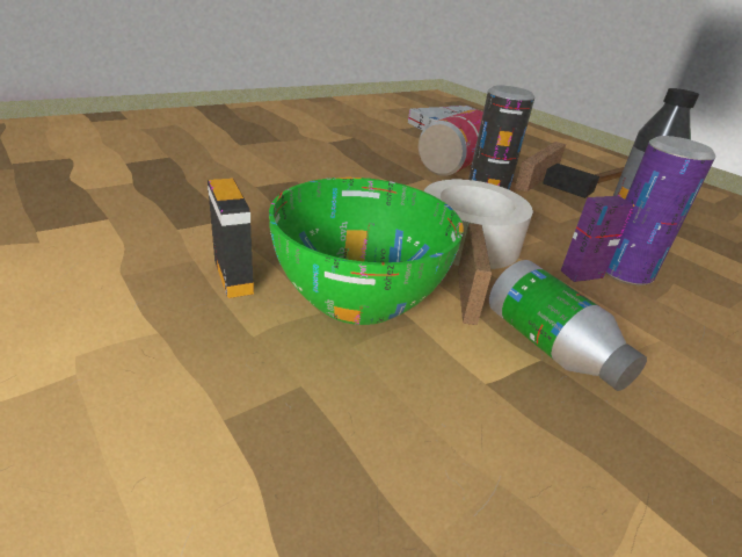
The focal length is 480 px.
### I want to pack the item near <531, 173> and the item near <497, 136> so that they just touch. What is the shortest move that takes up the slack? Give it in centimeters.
4.0 centimetres

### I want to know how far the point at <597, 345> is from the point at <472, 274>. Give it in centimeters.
10.3 centimetres

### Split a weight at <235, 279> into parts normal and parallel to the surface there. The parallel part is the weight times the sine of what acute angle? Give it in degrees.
90°

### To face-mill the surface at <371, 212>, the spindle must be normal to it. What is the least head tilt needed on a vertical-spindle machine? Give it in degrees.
73°

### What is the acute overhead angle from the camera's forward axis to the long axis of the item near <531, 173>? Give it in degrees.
32°

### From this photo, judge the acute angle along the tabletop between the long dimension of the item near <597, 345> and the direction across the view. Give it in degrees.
59°

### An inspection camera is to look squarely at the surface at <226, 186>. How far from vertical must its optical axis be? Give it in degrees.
0°

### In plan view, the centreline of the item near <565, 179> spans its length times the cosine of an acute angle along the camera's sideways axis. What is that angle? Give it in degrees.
41°

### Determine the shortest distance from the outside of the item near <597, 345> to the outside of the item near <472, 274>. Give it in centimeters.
0.6 centimetres

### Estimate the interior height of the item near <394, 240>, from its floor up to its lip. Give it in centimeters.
7.6 centimetres

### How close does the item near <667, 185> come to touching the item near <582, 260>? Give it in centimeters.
0.6 centimetres

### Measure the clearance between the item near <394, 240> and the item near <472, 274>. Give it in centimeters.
1.7 centimetres

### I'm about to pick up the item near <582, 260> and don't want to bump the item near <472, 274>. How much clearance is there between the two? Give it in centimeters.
9.6 centimetres

